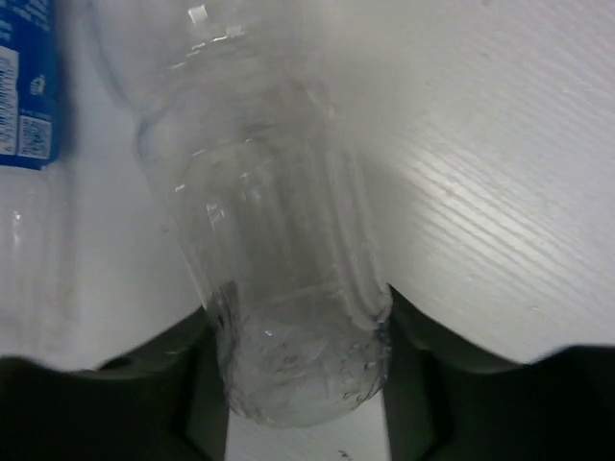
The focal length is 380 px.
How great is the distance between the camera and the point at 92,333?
0.17 metres

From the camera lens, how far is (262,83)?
132mm

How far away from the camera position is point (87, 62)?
0.479ft

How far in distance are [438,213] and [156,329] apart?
12.8 cm

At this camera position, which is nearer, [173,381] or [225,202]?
[173,381]

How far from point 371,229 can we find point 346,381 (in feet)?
0.18

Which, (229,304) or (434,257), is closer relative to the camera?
(229,304)

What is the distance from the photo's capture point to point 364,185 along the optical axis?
13.9 cm

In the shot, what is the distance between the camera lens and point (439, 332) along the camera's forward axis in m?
0.09

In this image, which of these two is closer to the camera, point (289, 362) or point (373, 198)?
point (289, 362)

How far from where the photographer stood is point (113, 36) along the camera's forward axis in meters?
0.13

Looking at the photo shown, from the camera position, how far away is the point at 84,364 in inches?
6.83

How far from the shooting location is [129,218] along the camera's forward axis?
0.16 metres

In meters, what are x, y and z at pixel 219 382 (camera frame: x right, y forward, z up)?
(-0.026, 0.107, -0.043)

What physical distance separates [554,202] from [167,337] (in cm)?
13.6

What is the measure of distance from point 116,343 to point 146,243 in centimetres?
5.1

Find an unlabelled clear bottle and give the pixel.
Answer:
[278, 250]

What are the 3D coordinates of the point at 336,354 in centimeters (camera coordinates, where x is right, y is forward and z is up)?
(0.8, 11.8, -3.8)
